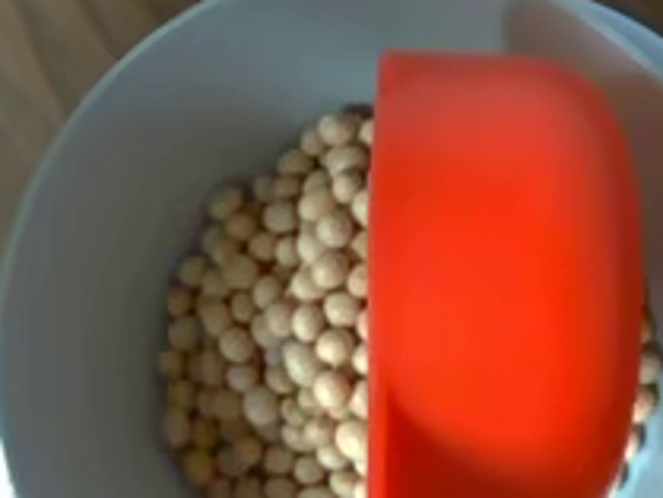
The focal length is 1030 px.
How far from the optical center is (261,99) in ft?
0.618

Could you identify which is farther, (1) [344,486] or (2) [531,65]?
(1) [344,486]

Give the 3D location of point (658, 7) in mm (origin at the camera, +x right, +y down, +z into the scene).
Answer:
(73, -53, 233)

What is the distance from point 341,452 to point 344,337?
0.072 ft

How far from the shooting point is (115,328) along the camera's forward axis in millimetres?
192

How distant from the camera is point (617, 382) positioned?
0.353ft

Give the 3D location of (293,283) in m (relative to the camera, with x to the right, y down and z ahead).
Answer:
(-0.007, 0.007, 0.187)

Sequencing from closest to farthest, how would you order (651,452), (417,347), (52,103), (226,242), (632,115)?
(417,347) < (632,115) < (651,452) < (226,242) < (52,103)

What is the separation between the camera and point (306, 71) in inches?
7.22

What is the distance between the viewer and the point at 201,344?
201mm

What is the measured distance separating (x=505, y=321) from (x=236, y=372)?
0.096 meters

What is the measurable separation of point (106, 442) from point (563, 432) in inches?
4.00

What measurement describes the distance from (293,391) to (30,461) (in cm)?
4.9

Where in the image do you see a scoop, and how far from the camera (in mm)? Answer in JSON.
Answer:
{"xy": [505, 315], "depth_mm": 105}

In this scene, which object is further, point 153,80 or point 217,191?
point 217,191

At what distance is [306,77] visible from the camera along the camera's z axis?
0.185 m

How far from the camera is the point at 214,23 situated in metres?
0.169

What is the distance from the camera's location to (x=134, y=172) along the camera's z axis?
18.5 cm
